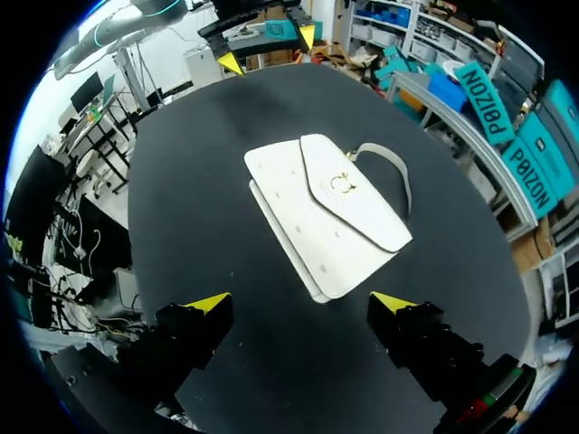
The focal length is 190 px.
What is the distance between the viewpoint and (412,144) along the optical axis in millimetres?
346

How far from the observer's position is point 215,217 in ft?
0.839

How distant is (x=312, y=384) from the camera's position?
16.4 cm

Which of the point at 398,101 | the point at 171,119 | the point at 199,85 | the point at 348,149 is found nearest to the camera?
the point at 348,149

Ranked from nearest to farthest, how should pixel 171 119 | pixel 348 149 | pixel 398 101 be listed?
pixel 348 149 < pixel 171 119 < pixel 398 101

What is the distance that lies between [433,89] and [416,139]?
0.572m

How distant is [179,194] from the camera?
0.273 m

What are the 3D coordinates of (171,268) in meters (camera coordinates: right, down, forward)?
(-0.180, 0.062, 0.220)

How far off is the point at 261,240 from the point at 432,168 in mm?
364

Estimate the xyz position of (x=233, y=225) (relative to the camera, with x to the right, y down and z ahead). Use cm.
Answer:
(-9.0, 0.2, 25.1)

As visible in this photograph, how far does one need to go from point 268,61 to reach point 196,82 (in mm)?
1187

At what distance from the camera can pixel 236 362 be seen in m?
0.174

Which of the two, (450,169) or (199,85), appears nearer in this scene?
(450,169)

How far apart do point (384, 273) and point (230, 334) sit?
0.208m

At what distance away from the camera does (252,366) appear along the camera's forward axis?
0.173 metres

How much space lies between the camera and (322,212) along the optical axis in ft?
0.645

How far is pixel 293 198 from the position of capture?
0.659 feet

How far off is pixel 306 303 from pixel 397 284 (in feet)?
0.401

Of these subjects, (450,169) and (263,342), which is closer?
(263,342)

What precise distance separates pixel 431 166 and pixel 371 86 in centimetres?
223.1

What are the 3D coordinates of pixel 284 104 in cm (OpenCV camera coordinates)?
(-3.6, -28.2, 38.6)

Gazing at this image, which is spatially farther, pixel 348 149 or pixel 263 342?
pixel 348 149

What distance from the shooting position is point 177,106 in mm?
415
